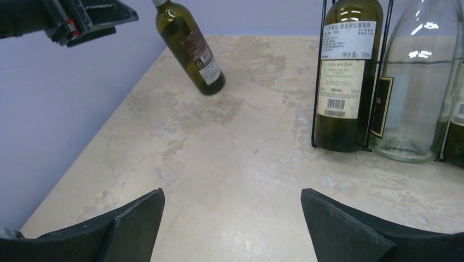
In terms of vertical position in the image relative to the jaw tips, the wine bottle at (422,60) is further up.
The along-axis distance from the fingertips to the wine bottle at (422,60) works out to 18.5 cm.
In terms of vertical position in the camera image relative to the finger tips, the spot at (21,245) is further down.
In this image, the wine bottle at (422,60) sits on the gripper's right.
